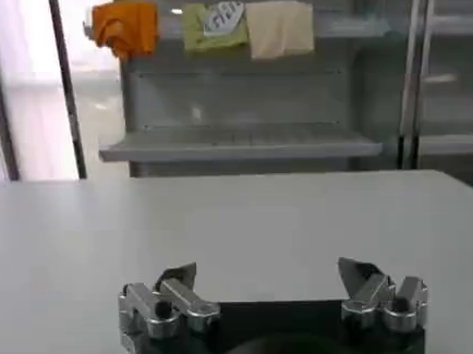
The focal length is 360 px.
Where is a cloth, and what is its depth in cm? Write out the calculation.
Pixel: (280, 20)
Edge pixels: (248, 32), (312, 26)
Apparent size = sqrt((312 - 248)**2 + (32 - 26)**2) = 64 px
Actual size ~ 18.8 cm
Distance from the camera = focal length * actual size / apparent size = 360 * 18.8 / 64 = 105.8 cm
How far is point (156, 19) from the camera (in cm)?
104.6
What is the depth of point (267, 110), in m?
1.490
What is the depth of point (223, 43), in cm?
103.9
